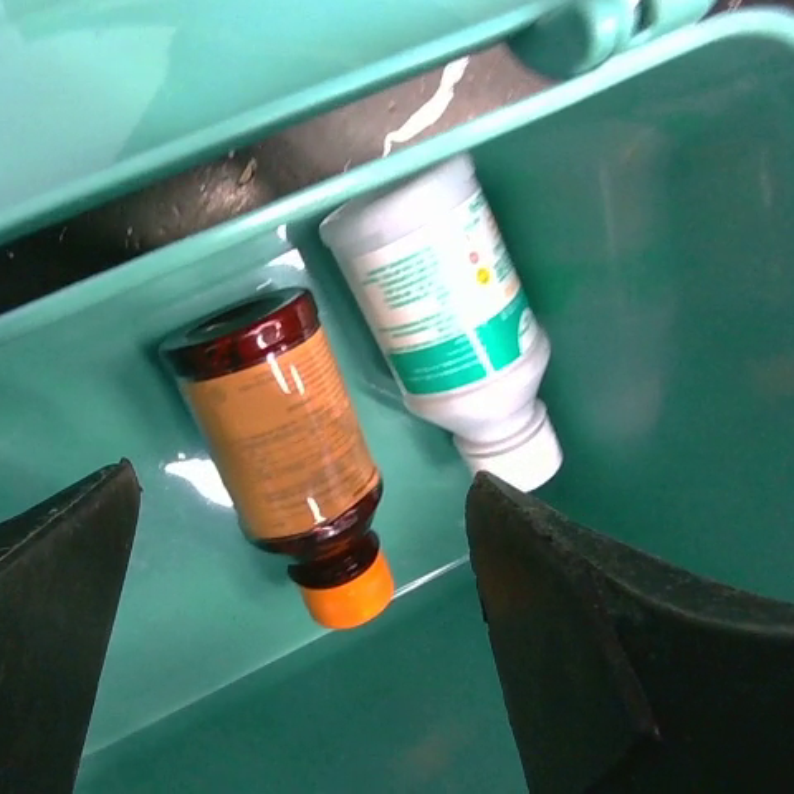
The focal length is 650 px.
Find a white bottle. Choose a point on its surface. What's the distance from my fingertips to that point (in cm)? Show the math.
Where the fingertips would meet: at (297, 484), depth ~ 14.9 cm
White bottle: at (419, 248), depth ~ 16.2 cm
Ahead = object depth - fingertip depth = 16.2 - 14.9 = 1.3 cm
Right of the fingertips ~ 3.0 cm
Down from the fingertips ~ -5.7 cm
Total distance = sqrt(ahead**2 + right**2 + down**2) = sqrt(1.3**2 + 3.0**2 + (-5.7)**2) = 6.6 cm
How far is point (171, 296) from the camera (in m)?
0.193
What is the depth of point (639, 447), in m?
0.186
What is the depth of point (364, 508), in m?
0.178
